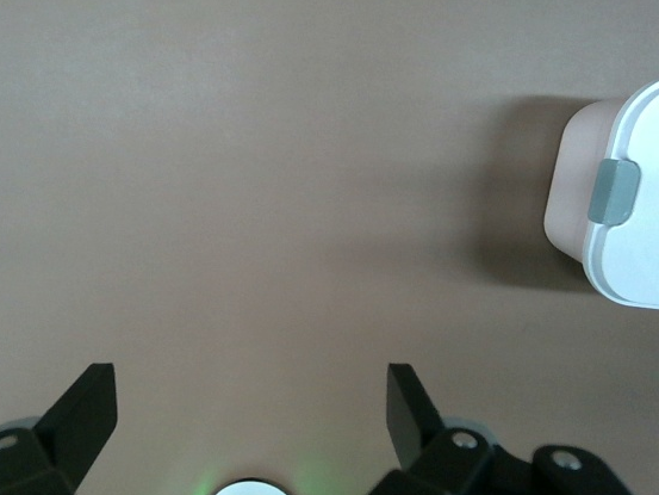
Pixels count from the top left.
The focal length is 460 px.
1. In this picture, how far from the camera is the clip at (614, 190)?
It's roughly 46.2 centimeters from the lens.
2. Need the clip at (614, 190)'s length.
Around 6.7 centimeters long.
